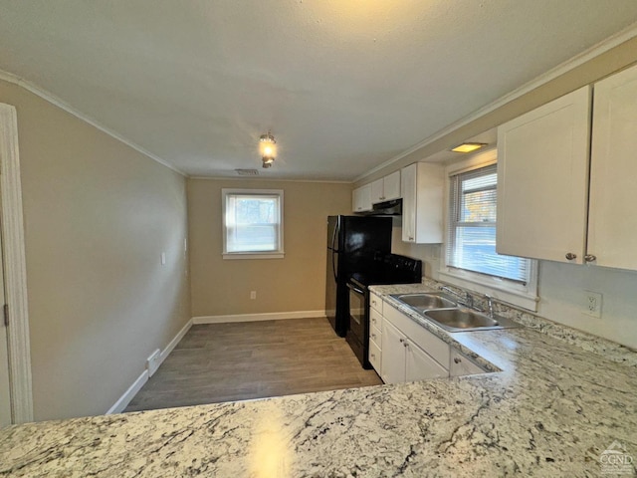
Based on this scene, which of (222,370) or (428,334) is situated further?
(222,370)

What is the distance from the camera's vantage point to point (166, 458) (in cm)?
65

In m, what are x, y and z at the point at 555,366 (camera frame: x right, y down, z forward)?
(1.06, 0.57, 1.17)

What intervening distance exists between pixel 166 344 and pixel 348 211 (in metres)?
3.24

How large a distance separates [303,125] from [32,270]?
1.86 metres

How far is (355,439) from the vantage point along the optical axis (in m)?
0.72

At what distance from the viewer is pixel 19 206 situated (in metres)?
1.34

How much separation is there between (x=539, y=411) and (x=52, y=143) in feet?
8.74

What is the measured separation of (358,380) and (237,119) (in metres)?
2.61

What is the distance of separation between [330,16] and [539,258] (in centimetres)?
144

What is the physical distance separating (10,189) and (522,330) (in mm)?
2930

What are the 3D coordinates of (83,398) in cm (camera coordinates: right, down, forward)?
(-159, 108, 177)

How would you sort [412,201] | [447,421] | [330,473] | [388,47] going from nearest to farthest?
[330,473], [447,421], [388,47], [412,201]

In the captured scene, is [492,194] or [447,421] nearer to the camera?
[447,421]

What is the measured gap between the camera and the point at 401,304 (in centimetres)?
213

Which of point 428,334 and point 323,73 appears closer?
point 323,73

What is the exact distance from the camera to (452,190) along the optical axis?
2.53 m

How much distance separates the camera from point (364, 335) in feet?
9.31

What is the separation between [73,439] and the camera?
28.3 inches

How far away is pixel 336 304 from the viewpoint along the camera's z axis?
371 cm

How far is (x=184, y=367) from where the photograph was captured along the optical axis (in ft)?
9.50

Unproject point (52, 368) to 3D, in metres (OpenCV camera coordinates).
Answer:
(-1.55, 0.76, 1.53)

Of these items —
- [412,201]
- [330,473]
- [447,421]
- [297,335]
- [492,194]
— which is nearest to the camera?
[330,473]
